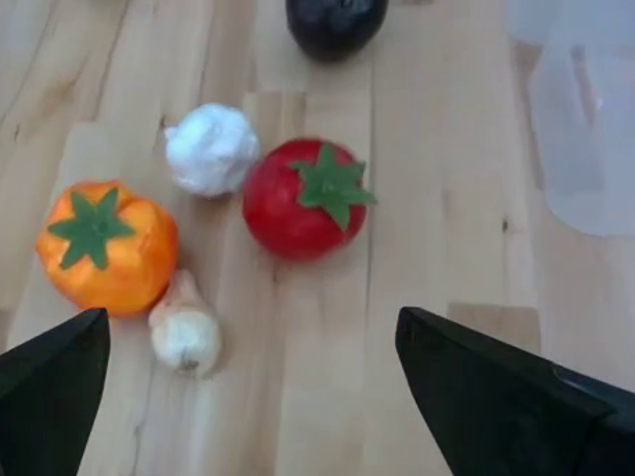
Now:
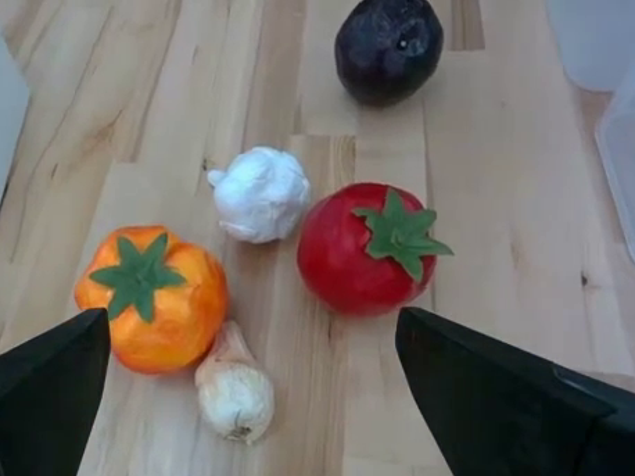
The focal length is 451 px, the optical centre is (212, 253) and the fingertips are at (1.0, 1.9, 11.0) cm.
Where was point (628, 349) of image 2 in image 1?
[537, 285]
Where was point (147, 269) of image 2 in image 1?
[100, 222]
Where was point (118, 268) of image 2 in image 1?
[73, 221]
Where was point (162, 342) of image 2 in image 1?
[116, 288]
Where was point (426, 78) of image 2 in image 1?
[372, 34]
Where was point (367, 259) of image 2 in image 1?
[299, 208]
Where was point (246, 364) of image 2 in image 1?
[194, 307]
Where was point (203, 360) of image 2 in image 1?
[155, 304]
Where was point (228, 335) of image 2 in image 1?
[178, 281]
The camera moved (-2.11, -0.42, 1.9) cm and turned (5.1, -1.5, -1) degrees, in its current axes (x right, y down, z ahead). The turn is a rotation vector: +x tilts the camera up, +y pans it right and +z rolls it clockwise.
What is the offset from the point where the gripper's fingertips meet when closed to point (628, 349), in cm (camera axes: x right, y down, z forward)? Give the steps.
Match in image 1: (537, 285)
Lens distortion: small
Without the rotation = (537, 285) rotated by (-5.1, 1.5, 1) degrees = (558, 333)
Parallax in x = 558 - 628 = -70 px
Pixels from centre = 558 - 212 = 346 px
Depth = (focal length * move right - pixels from centre * move ahead) / parallax = (451 * (-2.11) - 346 * 1.9) / (-70) = (-951.61 - 657.4) / (-70) = -1609.01 / (-70) = 23.0 cm
Right of the camera ~ 21.5 cm
Down from the camera ~ 4.9 cm
From the fingertips = (right, down, depth) - fingertips = (21.5, 4.9, 23.0) - (1.0, 1.9, 11.0) = (20.5, 3.0, 12.0) cm
If I closed now, would that point be between the fingertips? no
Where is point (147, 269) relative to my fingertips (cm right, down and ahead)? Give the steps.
Match in image 1: (100, 222)
Lens distortion: small
Without the rotation = (100, 222) rotated by (-5.1, 1.5, 1) degrees = (113, 260)
Parallax in x = 113 - 147 = -34 px
Pixels from centre = 113 - 212 = -99 px
Depth = (focal length * move right - pixels from centre * move ahead) / parallax = (451 * (-2.11) - (-99) * 1.9) / (-34) = (-951.61 - (-188.1)) / (-34) = -763.51 / (-34) = 22.5 cm
Right of the camera = (x - centre x) * depth / focal length = (147 - 212) * 22.5 / 451 = -3.2 cm
Down from the camera = (y - centre y) * depth / focal length = (269 - 253) * 22.5 / 451 = 0.8 cm
From the fingertips = (right, down, depth) - fingertips = (-3.2, 0.8, 22.5) - (1.0, 1.9, 11.0) = (-4.2, -1.1, 11.5) cm
If I closed now, would that point be between the fingertips? no
